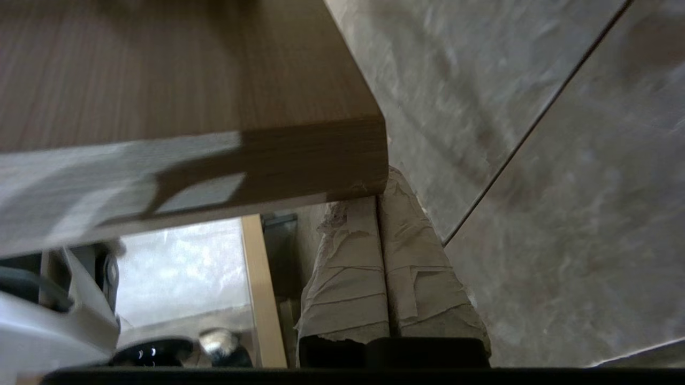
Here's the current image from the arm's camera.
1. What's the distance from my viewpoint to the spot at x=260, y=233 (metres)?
0.813
